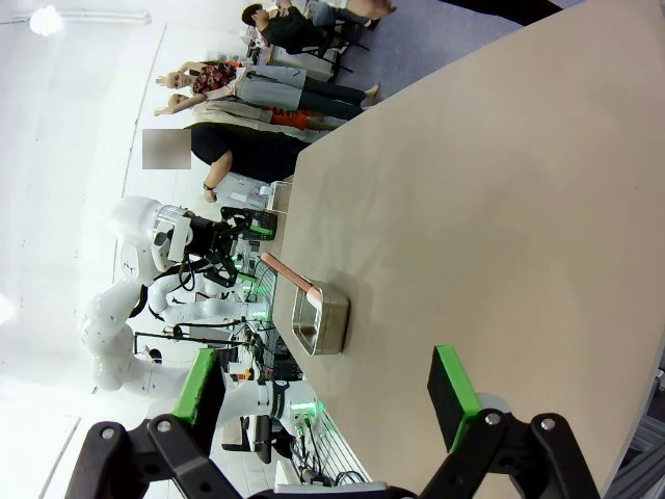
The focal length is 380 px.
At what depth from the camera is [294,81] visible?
2769 millimetres

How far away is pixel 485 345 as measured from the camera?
0.339 meters

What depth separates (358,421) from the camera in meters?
0.562

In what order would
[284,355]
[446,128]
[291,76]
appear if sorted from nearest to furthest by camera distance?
[446,128] → [284,355] → [291,76]

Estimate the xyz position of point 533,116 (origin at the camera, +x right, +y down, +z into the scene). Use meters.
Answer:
(0.189, -0.132, 0.306)

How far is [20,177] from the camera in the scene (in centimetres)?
341.7

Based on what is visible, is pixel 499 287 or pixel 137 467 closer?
pixel 137 467

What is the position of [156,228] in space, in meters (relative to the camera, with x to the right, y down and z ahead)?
(-0.335, -0.054, 0.659)

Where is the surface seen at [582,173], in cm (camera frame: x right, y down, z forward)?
(20.0, -6.7, 25.3)

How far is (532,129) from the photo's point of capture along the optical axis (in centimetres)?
30.9

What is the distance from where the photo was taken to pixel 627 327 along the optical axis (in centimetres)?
20.1

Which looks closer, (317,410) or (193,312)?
(317,410)

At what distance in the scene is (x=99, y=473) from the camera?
6.7 centimetres

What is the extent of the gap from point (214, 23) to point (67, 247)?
337.6cm

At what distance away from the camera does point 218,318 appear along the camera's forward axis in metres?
2.188

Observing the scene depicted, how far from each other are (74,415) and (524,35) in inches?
179.61

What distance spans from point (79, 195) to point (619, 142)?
4882 millimetres

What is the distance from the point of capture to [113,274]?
4056 millimetres

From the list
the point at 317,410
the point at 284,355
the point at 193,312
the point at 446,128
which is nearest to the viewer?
the point at 446,128

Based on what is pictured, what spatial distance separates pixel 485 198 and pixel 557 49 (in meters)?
0.173

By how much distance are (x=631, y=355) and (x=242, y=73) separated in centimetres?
297.1

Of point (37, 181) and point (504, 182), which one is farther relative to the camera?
point (37, 181)

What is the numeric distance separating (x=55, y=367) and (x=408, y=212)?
205.14 inches
